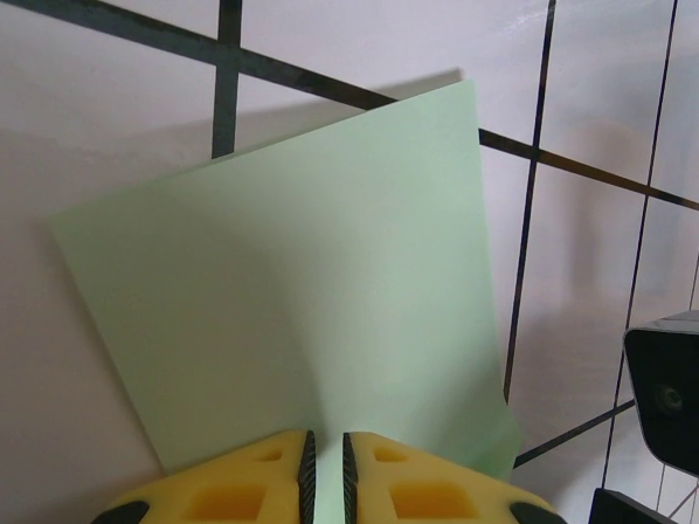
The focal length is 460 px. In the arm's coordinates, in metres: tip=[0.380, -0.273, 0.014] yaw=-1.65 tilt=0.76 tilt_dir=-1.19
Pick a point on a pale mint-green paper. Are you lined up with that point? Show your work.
Pale mint-green paper: pixel (292, 283)
Spot straight below the gripper: (316, 444)
Gap right in the image ≈ -0.006 m
Gap up in the image ≈ 0.035 m
Image right, in the arm's axes = (cos(yaw), sin(yaw)) = (cos(-1.65), sin(-1.65)) = (-0.079, -0.997)
Image up, in the arm's axes = (-sin(yaw), cos(yaw)) = (0.997, -0.079)
Move = gap right * image right + gap up * image up = -0.006 * (-0.079, -0.997) + 0.035 * (0.997, -0.079) = (0.035, 0.003) m
Target = tip + move = (0.380, -0.273) + (0.035, 0.003) = (0.415, -0.270) m
Length of the move = sqrt(0.035^2 + 0.003^2) = 0.035 m
Lined up (within 0.02 m)? 0.035 >= 0.02, so no
